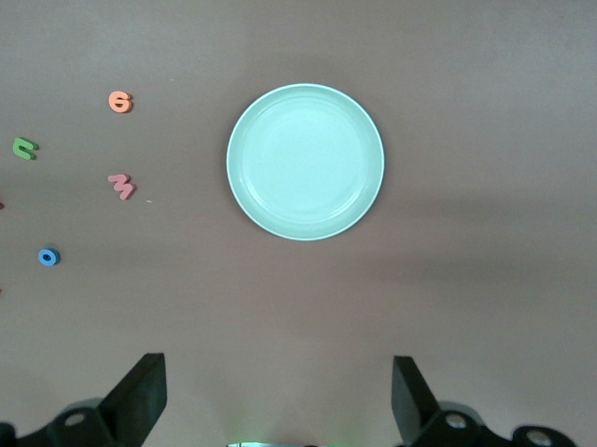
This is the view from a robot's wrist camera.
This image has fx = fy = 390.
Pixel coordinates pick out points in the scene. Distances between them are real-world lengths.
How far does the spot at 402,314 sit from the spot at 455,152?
24.5 cm.
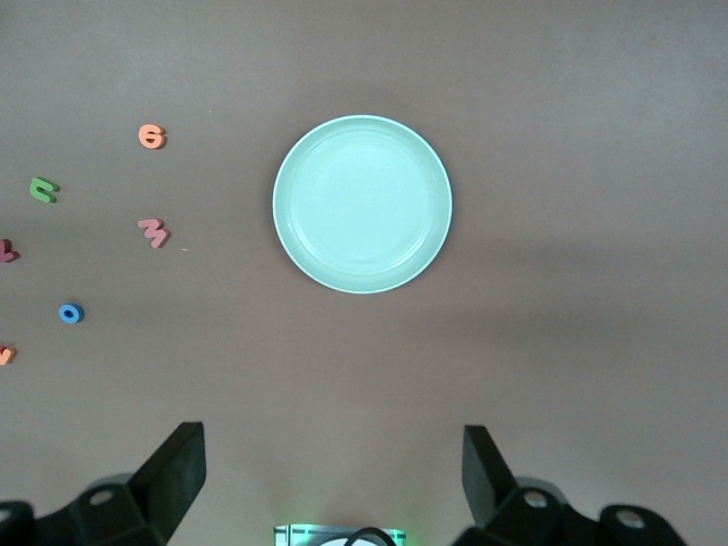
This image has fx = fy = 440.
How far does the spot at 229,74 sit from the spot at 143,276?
26.1 cm.
